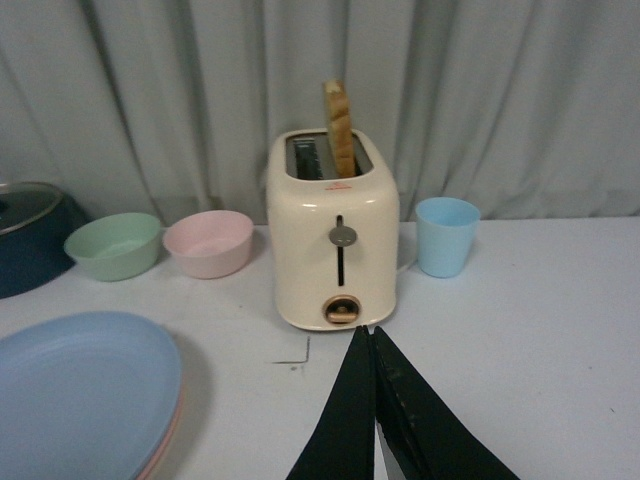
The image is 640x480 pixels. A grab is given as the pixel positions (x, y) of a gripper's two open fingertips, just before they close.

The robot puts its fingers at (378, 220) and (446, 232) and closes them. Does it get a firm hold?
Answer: No

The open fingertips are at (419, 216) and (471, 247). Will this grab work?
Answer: No

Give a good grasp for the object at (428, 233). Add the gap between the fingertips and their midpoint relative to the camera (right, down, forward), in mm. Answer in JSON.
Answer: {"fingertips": [[408, 225], [480, 236]], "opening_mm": 90, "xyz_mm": [158, -18, 509]}

